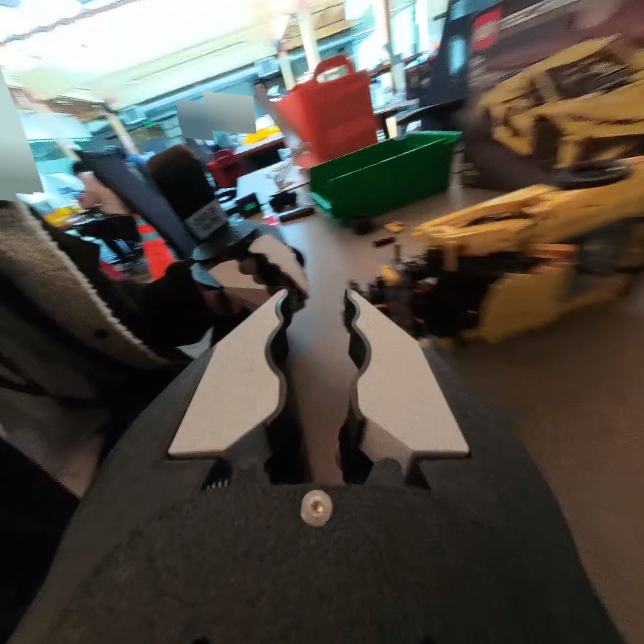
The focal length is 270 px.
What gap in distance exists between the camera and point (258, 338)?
0.099 m

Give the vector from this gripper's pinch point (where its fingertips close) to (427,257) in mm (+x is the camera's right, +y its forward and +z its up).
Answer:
(88, 71, 38)

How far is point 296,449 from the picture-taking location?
0.219m

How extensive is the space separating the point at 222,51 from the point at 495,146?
259.00 inches

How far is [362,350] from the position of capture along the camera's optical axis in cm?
9.8

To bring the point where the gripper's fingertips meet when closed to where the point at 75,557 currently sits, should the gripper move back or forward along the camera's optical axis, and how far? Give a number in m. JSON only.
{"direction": "back", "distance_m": 0.105}

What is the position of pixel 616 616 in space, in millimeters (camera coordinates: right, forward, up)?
(138, 127, -138)

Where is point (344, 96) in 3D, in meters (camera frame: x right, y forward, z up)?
(0.078, 0.943, 0.787)

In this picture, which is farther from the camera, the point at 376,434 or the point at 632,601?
the point at 632,601

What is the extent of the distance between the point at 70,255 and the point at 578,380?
507 mm

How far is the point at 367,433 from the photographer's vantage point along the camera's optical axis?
7.0cm

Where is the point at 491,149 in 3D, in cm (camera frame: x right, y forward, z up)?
(31.3, 50.0, 31.9)

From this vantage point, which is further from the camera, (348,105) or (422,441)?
(348,105)

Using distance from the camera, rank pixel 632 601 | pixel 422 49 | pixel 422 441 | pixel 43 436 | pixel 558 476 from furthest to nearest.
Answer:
pixel 422 49 → pixel 43 436 → pixel 558 476 → pixel 632 601 → pixel 422 441

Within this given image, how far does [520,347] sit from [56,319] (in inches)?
18.26

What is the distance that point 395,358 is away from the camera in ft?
0.295

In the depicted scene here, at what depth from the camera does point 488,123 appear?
1.597 feet

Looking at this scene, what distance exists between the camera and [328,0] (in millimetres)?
4843

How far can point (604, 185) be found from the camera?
19.6cm

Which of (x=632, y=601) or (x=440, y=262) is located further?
(x=440, y=262)

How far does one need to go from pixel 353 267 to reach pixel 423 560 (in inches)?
16.88

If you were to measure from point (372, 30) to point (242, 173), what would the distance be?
402.0 centimetres

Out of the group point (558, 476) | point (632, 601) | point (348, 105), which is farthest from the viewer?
point (348, 105)

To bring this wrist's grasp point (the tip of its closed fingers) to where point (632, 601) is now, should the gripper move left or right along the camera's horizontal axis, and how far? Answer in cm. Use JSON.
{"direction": "right", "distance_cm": 14.9}

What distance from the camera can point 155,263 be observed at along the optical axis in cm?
233.0

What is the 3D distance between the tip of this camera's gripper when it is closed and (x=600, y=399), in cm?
22.3

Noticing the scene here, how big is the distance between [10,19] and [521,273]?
6.906 metres
